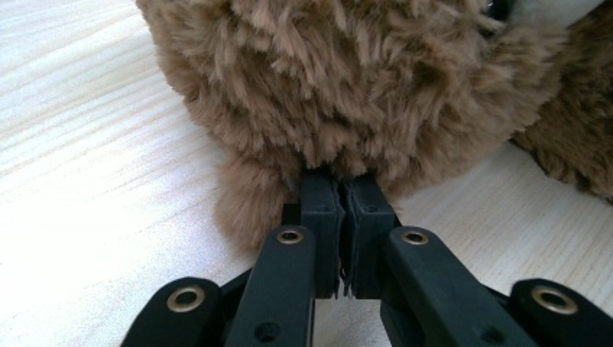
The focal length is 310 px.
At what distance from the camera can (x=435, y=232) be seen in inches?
4.58

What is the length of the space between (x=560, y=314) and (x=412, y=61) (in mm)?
53

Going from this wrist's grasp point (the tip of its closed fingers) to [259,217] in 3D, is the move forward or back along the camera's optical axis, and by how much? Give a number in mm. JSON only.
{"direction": "back", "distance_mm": 22}

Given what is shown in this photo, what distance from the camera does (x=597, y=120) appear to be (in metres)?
0.118

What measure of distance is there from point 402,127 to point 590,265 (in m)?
0.101

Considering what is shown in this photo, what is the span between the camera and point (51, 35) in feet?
0.515

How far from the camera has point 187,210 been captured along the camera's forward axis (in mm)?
112

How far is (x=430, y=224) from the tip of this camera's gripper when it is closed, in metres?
0.039

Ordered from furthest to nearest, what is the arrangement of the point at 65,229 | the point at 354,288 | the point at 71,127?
the point at 71,127, the point at 65,229, the point at 354,288

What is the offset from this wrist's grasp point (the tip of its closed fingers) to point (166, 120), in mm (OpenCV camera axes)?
(-69, -30, 20)

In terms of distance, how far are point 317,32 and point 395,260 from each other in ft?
0.163

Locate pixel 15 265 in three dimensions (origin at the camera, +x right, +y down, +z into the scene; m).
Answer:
(-0.091, 0.028, 0.097)

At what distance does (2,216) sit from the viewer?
105 mm

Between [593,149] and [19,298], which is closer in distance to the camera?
[19,298]

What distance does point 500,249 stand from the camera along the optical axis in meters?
0.115

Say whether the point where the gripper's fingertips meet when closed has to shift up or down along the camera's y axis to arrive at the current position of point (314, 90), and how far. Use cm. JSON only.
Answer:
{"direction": "up", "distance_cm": 2.6}

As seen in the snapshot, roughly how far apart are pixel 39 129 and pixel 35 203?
3.5 cm

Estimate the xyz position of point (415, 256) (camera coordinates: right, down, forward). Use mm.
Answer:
(21, 16, 60)

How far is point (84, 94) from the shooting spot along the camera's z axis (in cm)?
13.7

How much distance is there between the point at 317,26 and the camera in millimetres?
66

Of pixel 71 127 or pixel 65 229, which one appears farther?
pixel 71 127

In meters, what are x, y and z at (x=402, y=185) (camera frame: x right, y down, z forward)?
(0.028, 0.003, 0.092)

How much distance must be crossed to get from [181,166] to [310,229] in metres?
0.071

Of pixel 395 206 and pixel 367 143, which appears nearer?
pixel 367 143

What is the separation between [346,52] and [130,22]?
155mm

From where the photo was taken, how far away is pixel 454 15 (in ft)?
0.211

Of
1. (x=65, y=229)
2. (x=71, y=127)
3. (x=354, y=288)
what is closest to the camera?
(x=354, y=288)
